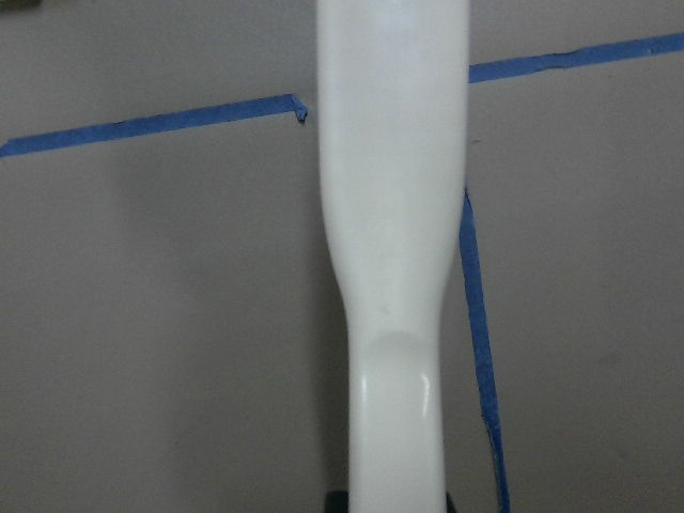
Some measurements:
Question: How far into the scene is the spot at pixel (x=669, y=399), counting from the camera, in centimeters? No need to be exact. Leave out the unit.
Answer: 29

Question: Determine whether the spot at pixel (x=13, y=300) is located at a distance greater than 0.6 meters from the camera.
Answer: no

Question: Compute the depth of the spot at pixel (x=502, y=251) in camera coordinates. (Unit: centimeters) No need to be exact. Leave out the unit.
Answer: 28

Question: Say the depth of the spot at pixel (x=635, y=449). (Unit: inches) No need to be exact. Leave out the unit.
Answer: 11

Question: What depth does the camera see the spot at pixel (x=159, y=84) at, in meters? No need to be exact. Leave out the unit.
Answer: 0.28

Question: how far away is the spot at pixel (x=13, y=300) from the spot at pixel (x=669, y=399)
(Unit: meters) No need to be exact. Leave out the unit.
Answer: 0.39

